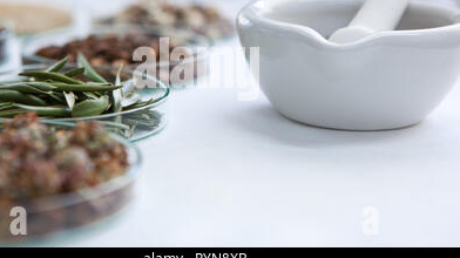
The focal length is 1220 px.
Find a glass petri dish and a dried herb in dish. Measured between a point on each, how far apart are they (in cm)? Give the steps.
Glass petri dish: at (159, 69), depth ≈ 63.9 cm
Dried herb in dish: at (59, 96), depth ≈ 56.0 cm
Gap in the image plane ≈ 4.5 cm
Depth gap = 63.9 − 56.0 = 7.9 cm
Total distance = √(gap in the image plane² + depth gap²) = √(4.5² + 7.9²) = 9.1 cm
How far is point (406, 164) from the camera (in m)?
0.541
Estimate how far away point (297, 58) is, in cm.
56.4
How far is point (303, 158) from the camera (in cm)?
54.7
